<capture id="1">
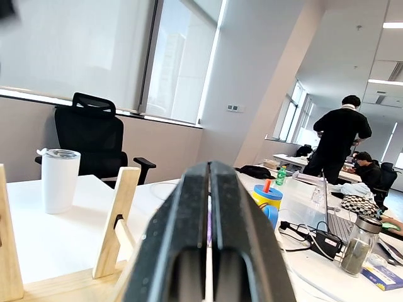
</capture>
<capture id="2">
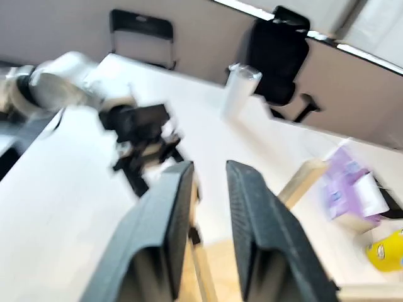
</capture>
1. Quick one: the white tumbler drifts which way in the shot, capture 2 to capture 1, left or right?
left
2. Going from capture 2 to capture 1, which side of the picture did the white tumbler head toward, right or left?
left
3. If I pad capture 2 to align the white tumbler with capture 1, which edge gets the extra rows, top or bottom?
top
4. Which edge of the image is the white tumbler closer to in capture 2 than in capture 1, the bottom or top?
top
